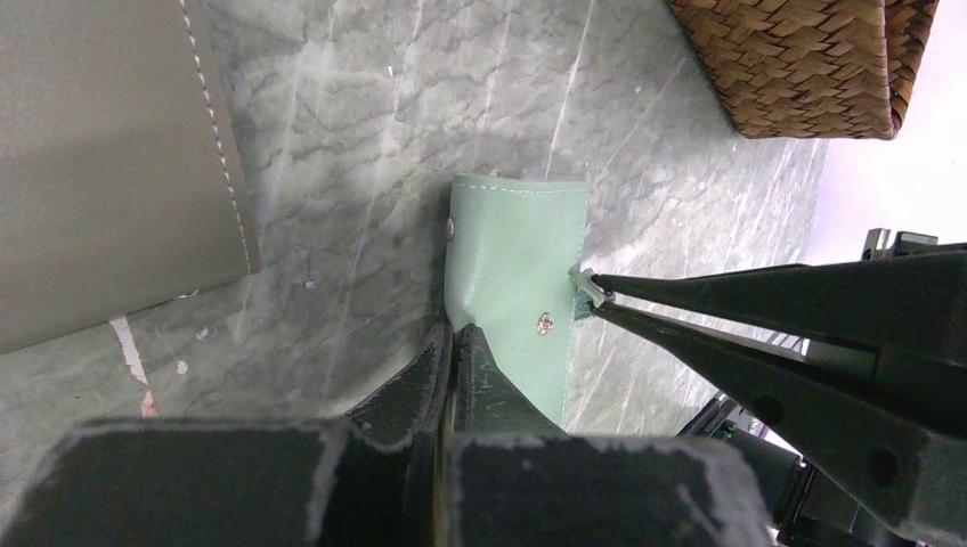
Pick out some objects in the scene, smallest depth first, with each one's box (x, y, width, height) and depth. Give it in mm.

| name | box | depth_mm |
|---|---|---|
| gray leather placemat | [0, 0, 259, 352] | 85 |
| brown woven basket | [668, 0, 269, 139] | 233 |

